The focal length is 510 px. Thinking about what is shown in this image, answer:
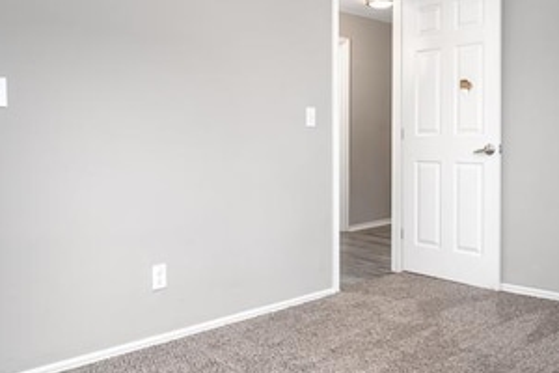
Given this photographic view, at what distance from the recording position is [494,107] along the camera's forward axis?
127 inches

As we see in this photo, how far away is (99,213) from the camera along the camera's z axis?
2.37m

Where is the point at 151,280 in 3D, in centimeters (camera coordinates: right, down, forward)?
(-59, 44, 255)

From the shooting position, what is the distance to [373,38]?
5.82m

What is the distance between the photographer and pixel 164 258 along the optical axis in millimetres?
2586

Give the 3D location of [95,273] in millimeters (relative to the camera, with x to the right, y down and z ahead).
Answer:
(-790, 372, 2373)

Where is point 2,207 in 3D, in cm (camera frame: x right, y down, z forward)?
(-106, 8, 213)

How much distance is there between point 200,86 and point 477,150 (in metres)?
1.88

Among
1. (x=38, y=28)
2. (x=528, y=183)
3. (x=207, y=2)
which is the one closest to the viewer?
(x=38, y=28)

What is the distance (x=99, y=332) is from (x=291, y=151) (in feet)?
4.60

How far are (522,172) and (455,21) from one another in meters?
1.14

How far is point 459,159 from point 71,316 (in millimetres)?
2520

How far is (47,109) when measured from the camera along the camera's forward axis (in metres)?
2.21

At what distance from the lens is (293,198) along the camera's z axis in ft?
10.3

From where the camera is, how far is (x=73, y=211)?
2295 mm

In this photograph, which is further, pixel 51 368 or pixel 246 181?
pixel 246 181

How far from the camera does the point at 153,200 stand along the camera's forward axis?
2.53 meters

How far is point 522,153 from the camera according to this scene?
3.18 metres

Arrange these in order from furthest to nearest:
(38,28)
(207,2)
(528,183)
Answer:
(528,183) > (207,2) > (38,28)

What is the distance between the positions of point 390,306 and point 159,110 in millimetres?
1711

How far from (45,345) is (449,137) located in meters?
2.68

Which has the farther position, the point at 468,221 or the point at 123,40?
the point at 468,221

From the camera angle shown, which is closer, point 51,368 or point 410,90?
point 51,368
